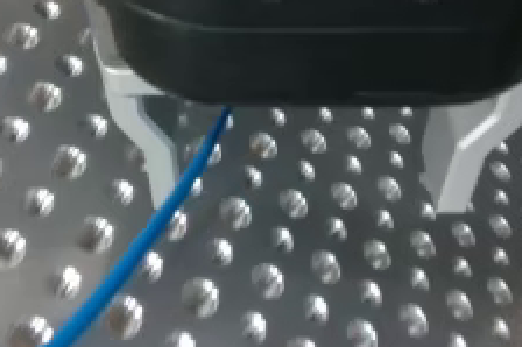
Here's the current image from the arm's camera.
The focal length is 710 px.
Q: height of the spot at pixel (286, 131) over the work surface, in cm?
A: about 0.0 cm
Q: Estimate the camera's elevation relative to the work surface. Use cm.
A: about 13.2 cm
